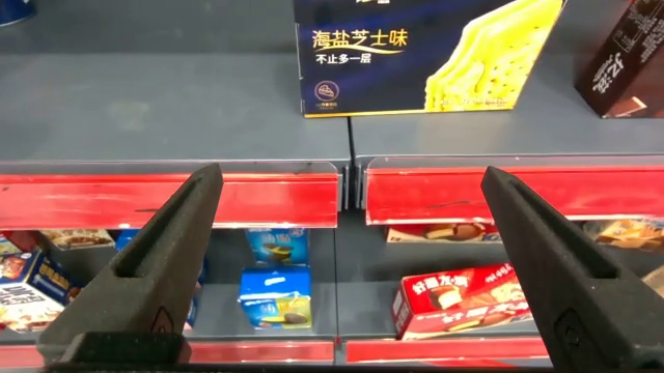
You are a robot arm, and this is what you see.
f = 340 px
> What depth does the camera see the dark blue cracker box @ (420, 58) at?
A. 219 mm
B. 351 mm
A
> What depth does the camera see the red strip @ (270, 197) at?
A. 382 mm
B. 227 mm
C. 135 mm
B
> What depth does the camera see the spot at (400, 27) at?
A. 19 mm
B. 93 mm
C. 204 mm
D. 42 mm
C
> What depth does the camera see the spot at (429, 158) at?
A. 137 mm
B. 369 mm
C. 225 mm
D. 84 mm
C
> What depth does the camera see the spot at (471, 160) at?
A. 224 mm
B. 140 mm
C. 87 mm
A
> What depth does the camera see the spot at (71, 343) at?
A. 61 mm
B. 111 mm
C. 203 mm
A
